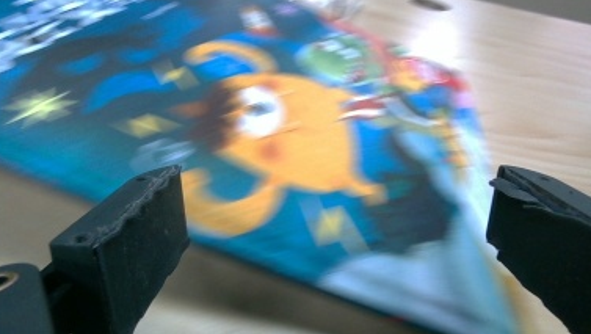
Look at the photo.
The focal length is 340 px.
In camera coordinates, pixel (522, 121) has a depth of 22.7 centimeters.
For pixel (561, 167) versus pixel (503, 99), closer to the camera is pixel (561, 167).
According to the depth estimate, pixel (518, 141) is 20.9 centimeters from the camera.
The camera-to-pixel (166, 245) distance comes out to 7.6 centimeters.
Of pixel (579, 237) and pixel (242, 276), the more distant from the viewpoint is pixel (242, 276).
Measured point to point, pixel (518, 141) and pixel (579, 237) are 17.6 centimeters apart.
